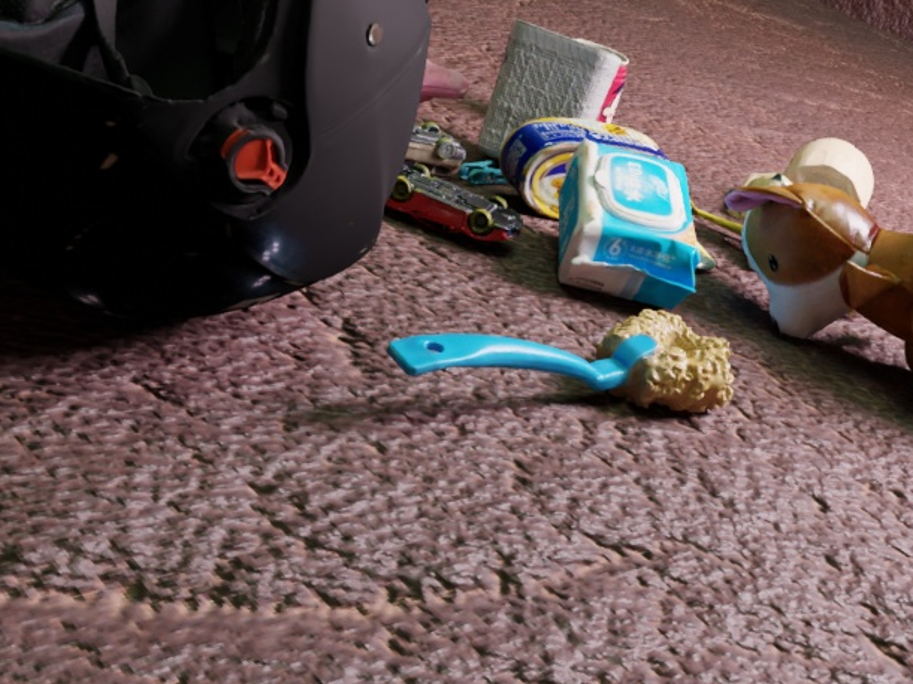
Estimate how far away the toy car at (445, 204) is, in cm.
96.9
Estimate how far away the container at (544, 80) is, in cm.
115.2
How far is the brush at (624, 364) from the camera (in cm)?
76.7
